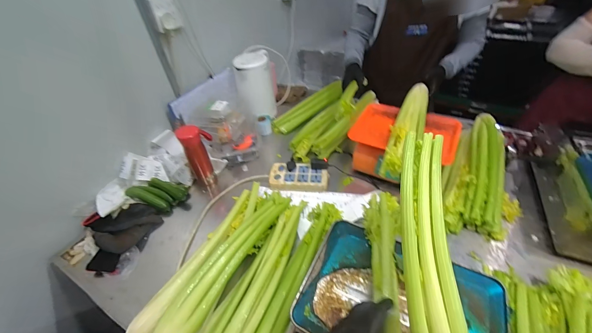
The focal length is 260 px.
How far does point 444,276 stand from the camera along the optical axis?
31.0cm

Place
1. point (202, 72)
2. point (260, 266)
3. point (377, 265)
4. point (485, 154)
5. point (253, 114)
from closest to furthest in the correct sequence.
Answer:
point (377, 265), point (260, 266), point (485, 154), point (202, 72), point (253, 114)

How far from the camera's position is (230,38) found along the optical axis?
0.941 metres

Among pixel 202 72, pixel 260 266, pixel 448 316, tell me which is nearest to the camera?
pixel 448 316

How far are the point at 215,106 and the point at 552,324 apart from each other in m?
0.935

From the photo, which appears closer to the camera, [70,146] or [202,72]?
[70,146]

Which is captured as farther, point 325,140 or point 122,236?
point 325,140

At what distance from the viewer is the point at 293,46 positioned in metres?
1.289

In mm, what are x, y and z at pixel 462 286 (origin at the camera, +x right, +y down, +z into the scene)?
(304, 219, 467)

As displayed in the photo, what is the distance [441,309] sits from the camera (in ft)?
0.977

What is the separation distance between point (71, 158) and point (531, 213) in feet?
3.952

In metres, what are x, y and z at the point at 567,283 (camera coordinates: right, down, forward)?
(0.519, 0.224, 0.489)

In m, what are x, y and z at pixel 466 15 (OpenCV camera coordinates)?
(0.589, -0.523, 0.884)

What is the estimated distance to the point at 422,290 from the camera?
0.312 metres

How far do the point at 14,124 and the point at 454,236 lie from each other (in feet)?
3.084

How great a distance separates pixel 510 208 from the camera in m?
0.678

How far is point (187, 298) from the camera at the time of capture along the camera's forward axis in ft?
1.659

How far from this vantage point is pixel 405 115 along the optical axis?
78.8cm

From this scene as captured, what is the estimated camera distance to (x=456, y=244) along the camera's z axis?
0.638 meters

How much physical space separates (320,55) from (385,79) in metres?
0.426

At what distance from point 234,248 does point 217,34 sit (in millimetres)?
720

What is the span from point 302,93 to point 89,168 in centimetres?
87.0

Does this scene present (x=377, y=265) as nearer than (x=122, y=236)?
Yes
